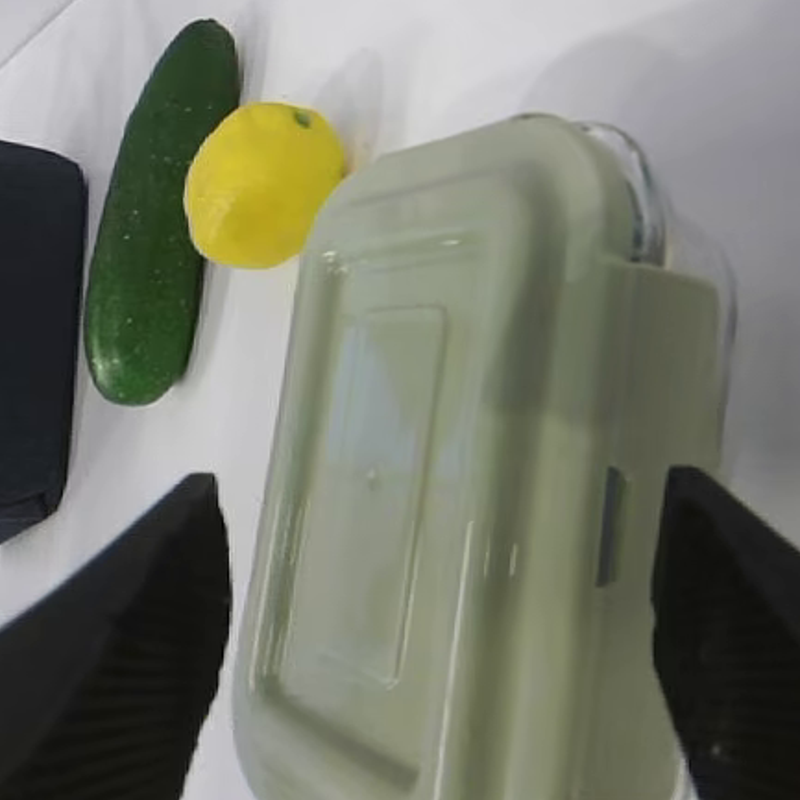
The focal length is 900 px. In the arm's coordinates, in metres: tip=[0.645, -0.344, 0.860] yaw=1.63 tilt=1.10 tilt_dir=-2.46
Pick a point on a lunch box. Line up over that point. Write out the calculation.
Lunch box: pixel (475, 488)
Where the gripper would land: (552, 549)
Error right in the picture ≈ -0.012 m
Error up in the picture ≈ 0.011 m
Picture right, in the arm's axes = (cos(yaw), sin(yaw)) = (cos(1.63), sin(1.63)) = (-0.059, 0.998)
Picture up, in the arm's axes = (-sin(yaw), cos(yaw)) = (-0.998, -0.059)
Move = error right * picture right + error up * picture up = -0.012 * (-0.059, 0.998) + 0.011 * (-0.998, -0.059) = (-0.010, -0.013) m
Target = tip + move = (0.645, -0.344) + (-0.010, -0.013) = (0.635, -0.357) m
Length of the move = sqrt((-0.010)^2 + (-0.013)^2) = 0.016 m
Lined up before the move (within 0.02 m)? 0.016 < 0.02, so yes
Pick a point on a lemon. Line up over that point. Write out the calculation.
Lemon: pixel (261, 181)
Where the gripper would land: (552, 549)
Error right in the picture ≈ -0.131 m
Error up in the picture ≈ 0.135 m
Picture right, in the arm's axes = (cos(yaw), sin(yaw)) = (cos(1.63), sin(1.63)) = (-0.059, 0.998)
Picture up, in the arm's axes = (-sin(yaw), cos(yaw)) = (-0.998, -0.059)
Move = error right * picture right + error up * picture up = -0.131 * (-0.059, 0.998) + 0.135 * (-0.998, -0.059) = (-0.127, -0.139) m
Target = tip + move = (0.645, -0.344) + (-0.127, -0.139) = (0.518, -0.483) m
Length of the move = sqrt((-0.127)^2 + (-0.139)^2) = 0.188 m
Lined up before the move (within 0.02 m)? 0.188 >= 0.02, so no
